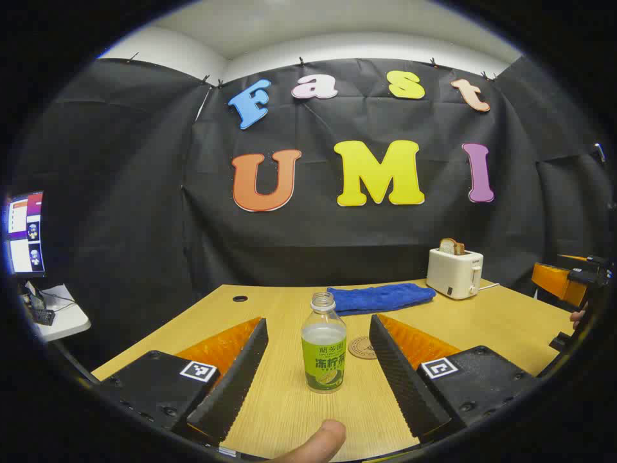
the white toaster located at (454, 272) compared to the round cork coaster located at (362, 347), nearer: the round cork coaster
the spot at (248, 156) distance from lens: 31 inches
the spot at (290, 304) depth: 23 inches
additional distance the spot at (457, 169) beyond the spot at (473, 263): 7 inches
distance from camera to the blue towel located at (381, 298): 21 inches
